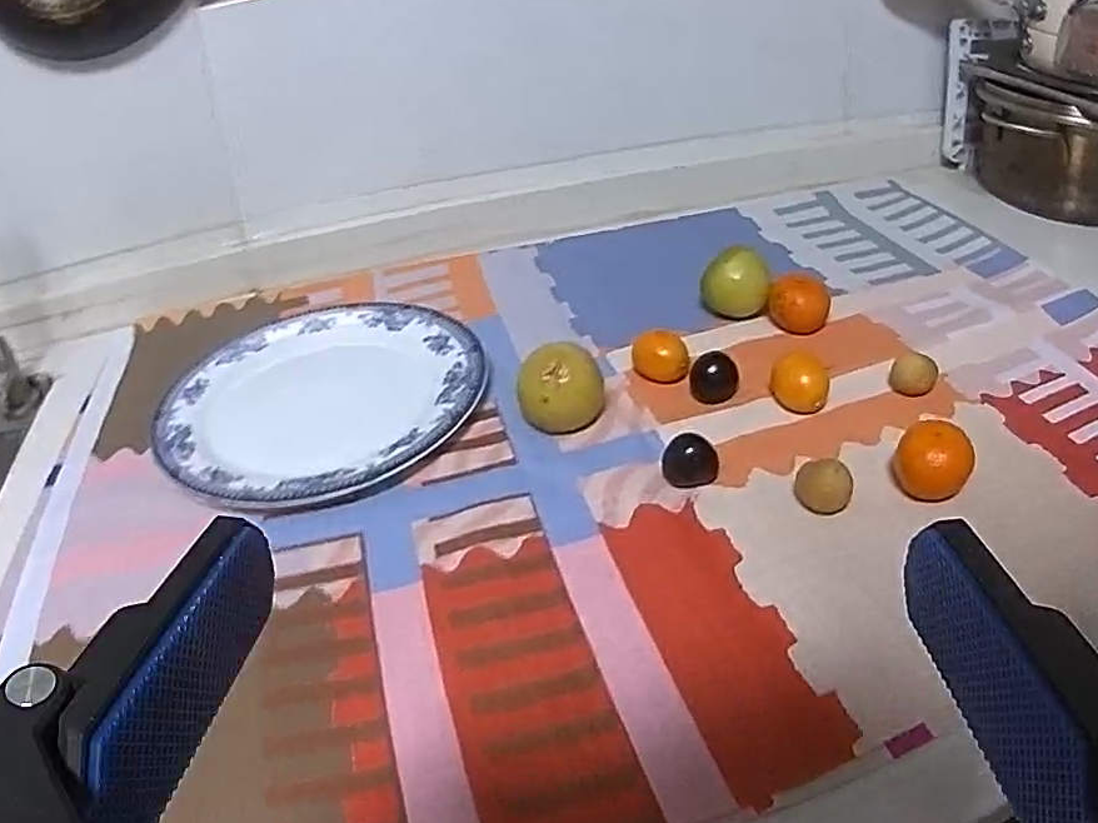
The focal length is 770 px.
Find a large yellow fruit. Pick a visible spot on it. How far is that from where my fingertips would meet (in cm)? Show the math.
Where the fingertips would meet: pixel (586, 505), depth ≈ 13.1 cm
Large yellow fruit: pixel (562, 385), depth ≈ 40.0 cm
Ahead = object depth - fingertip depth = 40.0 - 13.1 = 26.9 cm
Right of the fingertips ≈ -1.3 cm
Down from the fingertips ≈ 0.7 cm
Straight-line distance = sqrt(ahead^2 + right^2 + down^2) = sqrt(26.9^2 + (-1.3)^2 + 0.7^2) = 26.9 cm
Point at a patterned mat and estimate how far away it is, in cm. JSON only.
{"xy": [549, 658], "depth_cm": 28.5}
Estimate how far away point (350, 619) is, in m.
0.306
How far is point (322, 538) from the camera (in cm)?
35.2
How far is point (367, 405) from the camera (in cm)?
45.0
